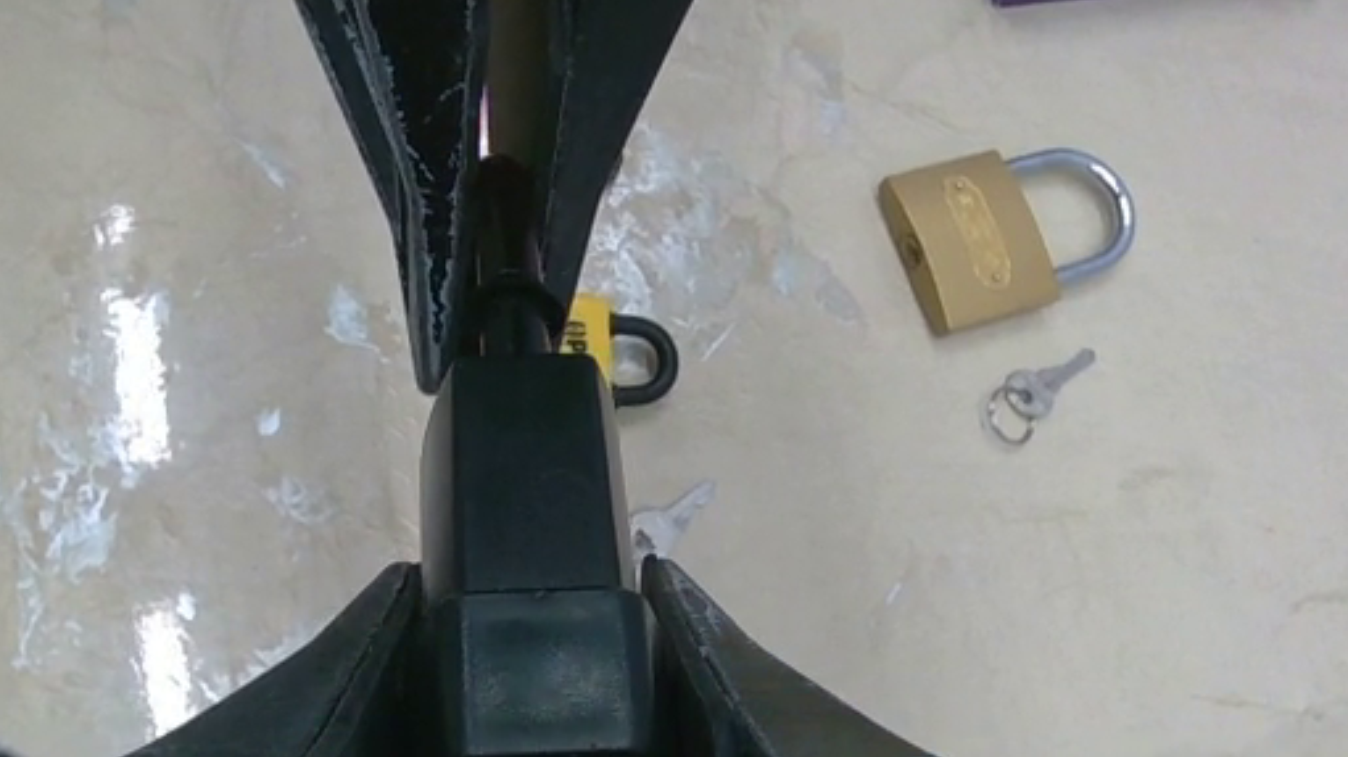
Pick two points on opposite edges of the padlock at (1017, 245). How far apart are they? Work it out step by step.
Actual size ≈ 6.5 cm
Edge pixels: (991, 151), (1034, 306)
Size in pixels = √((1034 − 991)² + (306 − 151)²) = 161 px
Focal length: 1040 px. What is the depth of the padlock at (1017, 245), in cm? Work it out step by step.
Distance from the camera = focal length × actual size / size in pixels = 1040 × 6.5 / 161 = 42.0 cm
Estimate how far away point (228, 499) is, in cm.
36.6
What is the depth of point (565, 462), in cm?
11.1
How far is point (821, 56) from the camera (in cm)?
42.9
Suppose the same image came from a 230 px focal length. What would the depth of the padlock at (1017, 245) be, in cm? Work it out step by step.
Distance from the camera = focal length × actual size / size in pixels = 230 × 6.5 / 161 = 9.3 cm
